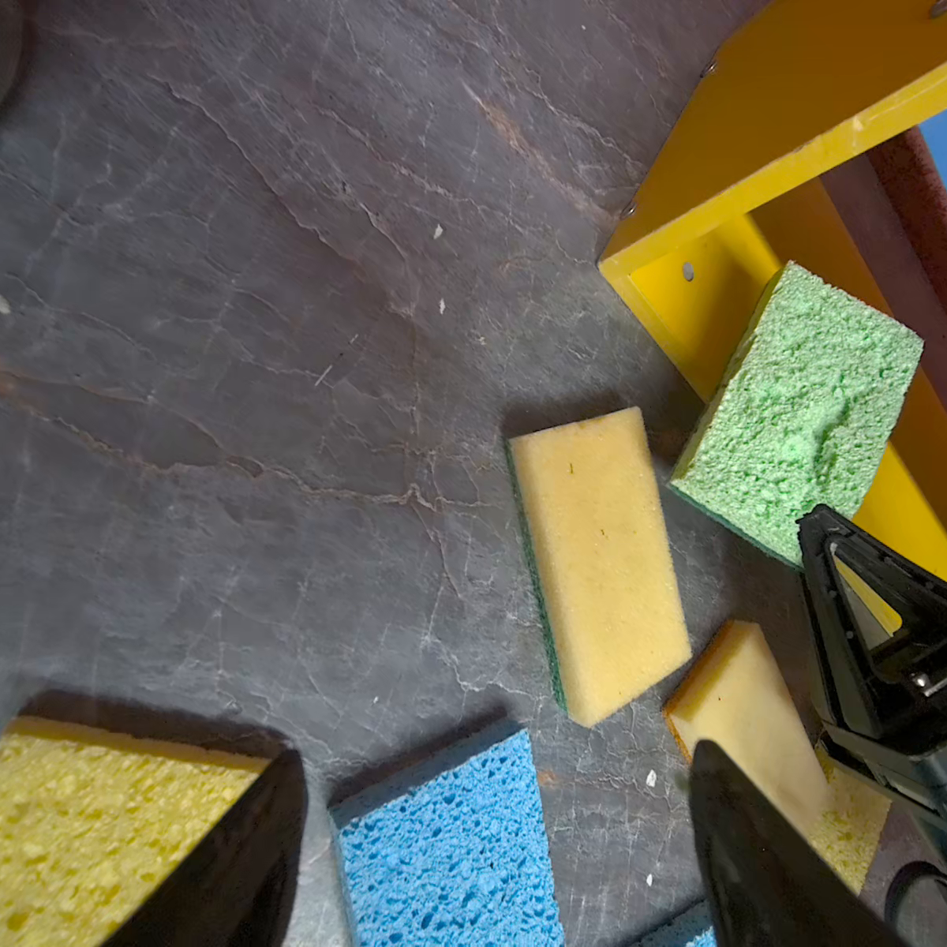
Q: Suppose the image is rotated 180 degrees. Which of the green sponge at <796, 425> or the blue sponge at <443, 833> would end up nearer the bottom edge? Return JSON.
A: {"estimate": "the green sponge"}
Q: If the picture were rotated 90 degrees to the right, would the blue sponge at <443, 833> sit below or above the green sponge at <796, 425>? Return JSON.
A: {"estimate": "above"}
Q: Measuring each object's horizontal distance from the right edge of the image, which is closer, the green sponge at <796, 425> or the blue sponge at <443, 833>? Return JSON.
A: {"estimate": "the green sponge"}
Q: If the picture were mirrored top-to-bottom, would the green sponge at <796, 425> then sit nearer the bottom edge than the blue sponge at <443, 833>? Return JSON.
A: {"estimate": "yes"}
